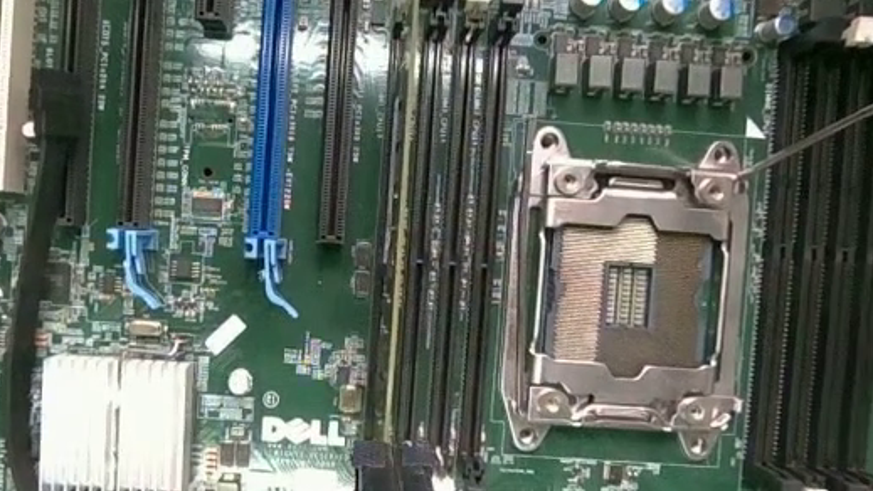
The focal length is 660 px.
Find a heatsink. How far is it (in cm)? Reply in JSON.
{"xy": [113, 438], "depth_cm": 20.2}
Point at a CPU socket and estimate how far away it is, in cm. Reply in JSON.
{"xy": [629, 253], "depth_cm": 20.9}
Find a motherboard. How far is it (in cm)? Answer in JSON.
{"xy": [416, 116], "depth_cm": 20.8}
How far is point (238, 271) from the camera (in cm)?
21.0
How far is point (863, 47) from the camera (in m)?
0.197
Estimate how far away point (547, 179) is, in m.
0.207
